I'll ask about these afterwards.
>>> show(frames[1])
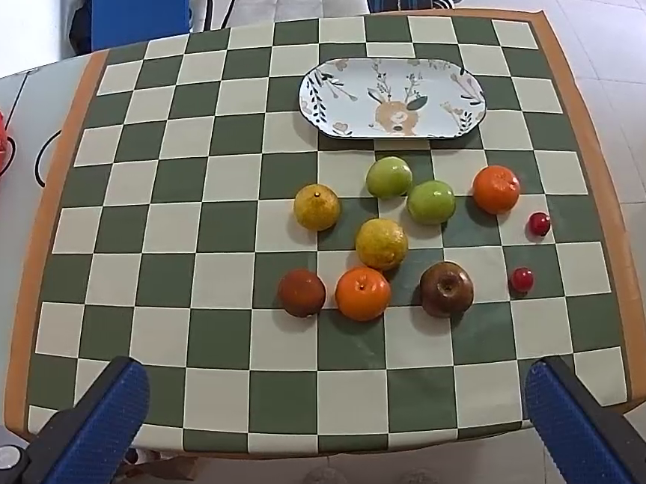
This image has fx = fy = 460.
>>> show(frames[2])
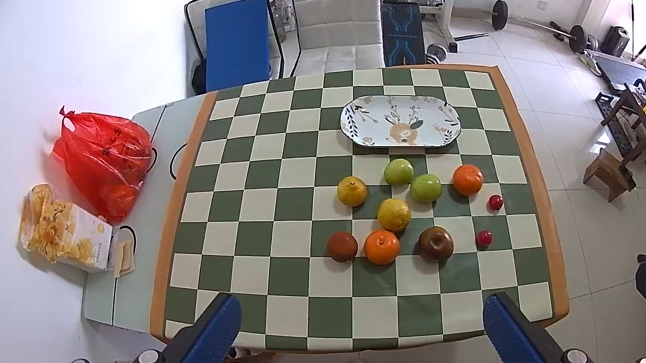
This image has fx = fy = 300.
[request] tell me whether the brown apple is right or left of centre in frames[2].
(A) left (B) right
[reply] B
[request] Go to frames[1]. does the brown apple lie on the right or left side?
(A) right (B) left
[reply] A
